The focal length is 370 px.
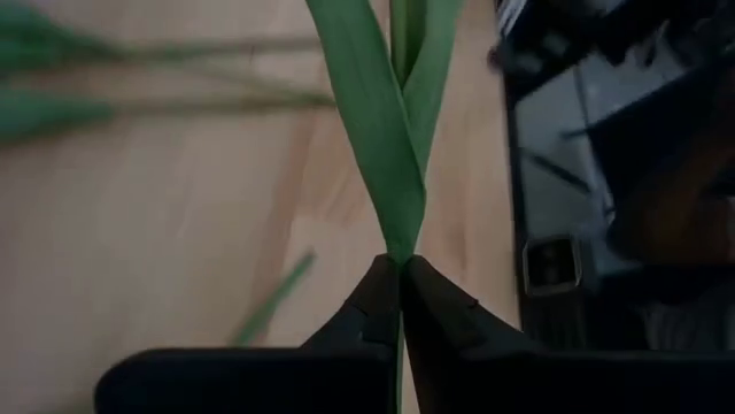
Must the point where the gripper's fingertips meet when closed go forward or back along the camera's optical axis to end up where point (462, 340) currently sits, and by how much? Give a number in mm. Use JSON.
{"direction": "back", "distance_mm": 49}

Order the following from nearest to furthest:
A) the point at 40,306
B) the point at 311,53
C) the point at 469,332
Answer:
the point at 469,332
the point at 40,306
the point at 311,53

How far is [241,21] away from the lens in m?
0.257

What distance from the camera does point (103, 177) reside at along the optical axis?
182 millimetres

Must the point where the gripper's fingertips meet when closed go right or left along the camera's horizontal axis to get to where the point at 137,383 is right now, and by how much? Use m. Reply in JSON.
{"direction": "left", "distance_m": 0.032}

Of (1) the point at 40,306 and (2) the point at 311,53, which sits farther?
(2) the point at 311,53

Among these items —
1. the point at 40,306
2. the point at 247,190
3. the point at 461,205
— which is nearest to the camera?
the point at 40,306

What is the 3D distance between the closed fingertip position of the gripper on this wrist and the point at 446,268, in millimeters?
173

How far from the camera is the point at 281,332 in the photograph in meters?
0.200

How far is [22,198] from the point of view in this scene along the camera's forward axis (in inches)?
6.42

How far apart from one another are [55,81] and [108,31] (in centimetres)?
4.3

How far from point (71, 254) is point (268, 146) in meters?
0.115

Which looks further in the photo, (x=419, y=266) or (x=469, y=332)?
(x=419, y=266)

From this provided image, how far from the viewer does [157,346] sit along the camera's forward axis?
170 millimetres

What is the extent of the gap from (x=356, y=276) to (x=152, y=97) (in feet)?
0.517

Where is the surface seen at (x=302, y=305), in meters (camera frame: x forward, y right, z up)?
(0.211, -0.038, -0.054)

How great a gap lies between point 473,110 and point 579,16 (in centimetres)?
34.0

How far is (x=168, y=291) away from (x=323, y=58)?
0.647 feet

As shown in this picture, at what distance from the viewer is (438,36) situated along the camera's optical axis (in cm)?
10.2

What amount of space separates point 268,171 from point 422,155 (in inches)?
5.83

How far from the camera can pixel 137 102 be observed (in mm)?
202

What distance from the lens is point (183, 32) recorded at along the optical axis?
0.757 ft

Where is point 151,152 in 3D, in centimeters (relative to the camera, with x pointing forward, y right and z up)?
(19.7, -11.7, 3.1)

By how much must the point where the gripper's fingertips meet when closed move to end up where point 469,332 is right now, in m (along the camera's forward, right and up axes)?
(-0.046, 0.007, -0.002)

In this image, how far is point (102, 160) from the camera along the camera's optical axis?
18.4cm

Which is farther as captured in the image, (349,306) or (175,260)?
(175,260)

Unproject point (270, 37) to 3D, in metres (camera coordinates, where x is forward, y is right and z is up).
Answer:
(0.265, -0.071, 0.124)
